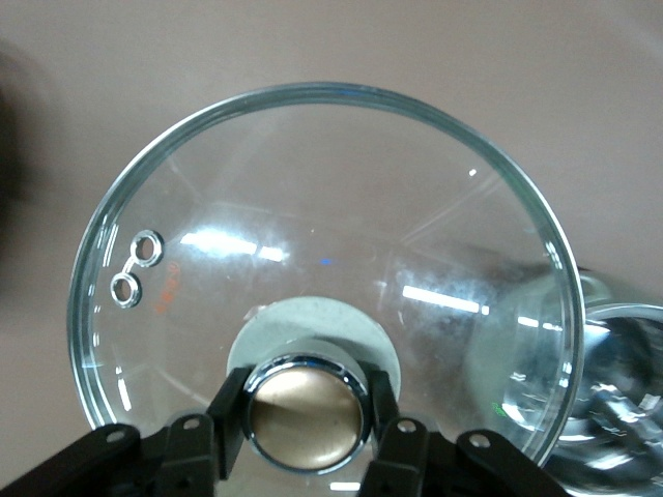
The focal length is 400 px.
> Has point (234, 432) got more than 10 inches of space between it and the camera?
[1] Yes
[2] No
2
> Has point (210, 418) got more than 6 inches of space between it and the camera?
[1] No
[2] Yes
1
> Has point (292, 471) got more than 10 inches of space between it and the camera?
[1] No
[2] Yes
1
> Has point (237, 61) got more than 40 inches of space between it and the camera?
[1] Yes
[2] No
2
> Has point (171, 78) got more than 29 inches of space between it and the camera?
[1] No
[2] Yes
1
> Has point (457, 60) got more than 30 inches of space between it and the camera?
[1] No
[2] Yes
1
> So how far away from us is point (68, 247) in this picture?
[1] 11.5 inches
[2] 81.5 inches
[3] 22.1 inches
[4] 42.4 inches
3
